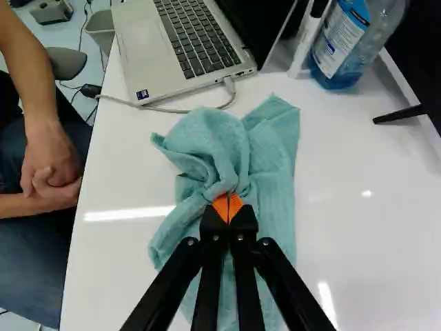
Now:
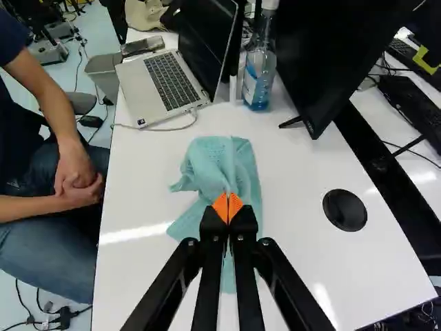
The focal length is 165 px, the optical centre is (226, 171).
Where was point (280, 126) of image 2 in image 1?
[376, 120]
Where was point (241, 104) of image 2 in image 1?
[307, 77]
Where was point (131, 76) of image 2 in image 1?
[131, 23]
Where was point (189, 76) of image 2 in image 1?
[223, 23]
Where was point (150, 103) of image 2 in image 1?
[159, 65]
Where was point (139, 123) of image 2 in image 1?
[140, 96]
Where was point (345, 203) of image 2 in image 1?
out of view
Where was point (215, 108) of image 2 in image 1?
[263, 81]
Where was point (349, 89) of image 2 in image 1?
out of view
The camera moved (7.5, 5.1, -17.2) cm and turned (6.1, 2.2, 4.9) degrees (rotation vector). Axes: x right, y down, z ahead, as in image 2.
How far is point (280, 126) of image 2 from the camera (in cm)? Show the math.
Match in image 1: (376, 120)
Lens distortion: small
With the camera's turn undone = (376, 120) rotated by (-6.1, -2.2, -4.9) degrees = (357, 129)
Parallax in x = 357 − 280 = 77 px
Pixels from centre = 357 − 226 = 131 px
Depth = (focal length × move right − pixels from centre × move ahead) / parallax = (165 × 7.5 − 131 × (-17.2)) / 77 = (1237.5 − (-2253.2)) / 77 = 3490.7 / 77 = 45.3 cm
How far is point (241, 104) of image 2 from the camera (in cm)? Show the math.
Match in image 1: (307, 77)
Lens distortion: small
With the camera's turn undone = (307, 77) rotated by (-6.1, -2.2, -4.9) degrees = (288, 95)
Parallax in x = 288 − 241 = 47 px
Pixels from centre = 288 − 226 = 62 px
Depth = (focal length × move right − pixels from centre × move ahead) / parallax = (165 × 7.5 − 62 × (-17.2)) / 47 = (1237.5 − (-1066.4)) / 47 = 2303.9 / 47 = 49.0 cm
